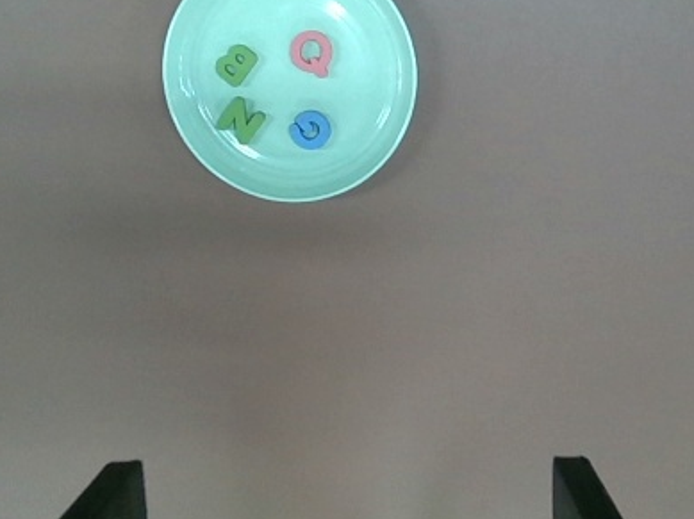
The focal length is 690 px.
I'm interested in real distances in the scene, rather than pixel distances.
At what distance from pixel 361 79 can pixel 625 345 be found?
0.34 meters

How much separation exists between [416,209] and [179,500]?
38.1 centimetres

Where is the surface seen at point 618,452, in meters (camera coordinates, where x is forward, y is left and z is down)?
(0.653, -0.259, 0.184)

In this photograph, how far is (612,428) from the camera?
645mm

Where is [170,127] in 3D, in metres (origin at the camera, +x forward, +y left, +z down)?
(0.582, 0.147, -0.111)

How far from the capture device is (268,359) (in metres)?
0.65

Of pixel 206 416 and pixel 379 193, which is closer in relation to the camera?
pixel 379 193

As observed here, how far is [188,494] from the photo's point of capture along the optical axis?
0.71 m

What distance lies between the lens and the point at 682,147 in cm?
55.0

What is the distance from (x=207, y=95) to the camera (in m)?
0.56

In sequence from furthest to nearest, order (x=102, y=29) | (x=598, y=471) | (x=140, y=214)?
(x=598, y=471) > (x=140, y=214) > (x=102, y=29)

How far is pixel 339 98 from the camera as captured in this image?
558 millimetres

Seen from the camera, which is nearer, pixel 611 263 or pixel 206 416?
pixel 611 263

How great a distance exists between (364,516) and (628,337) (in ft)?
1.02

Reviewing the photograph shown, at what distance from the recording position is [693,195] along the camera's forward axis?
56.3 centimetres

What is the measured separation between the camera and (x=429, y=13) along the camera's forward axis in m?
0.53

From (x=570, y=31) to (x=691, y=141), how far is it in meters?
0.14

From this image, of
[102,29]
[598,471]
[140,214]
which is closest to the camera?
[102,29]

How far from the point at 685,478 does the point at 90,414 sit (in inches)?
22.73

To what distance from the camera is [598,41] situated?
0.53m

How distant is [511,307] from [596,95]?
0.648 ft

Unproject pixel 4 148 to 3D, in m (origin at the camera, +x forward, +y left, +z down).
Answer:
(0.602, 0.291, -0.095)
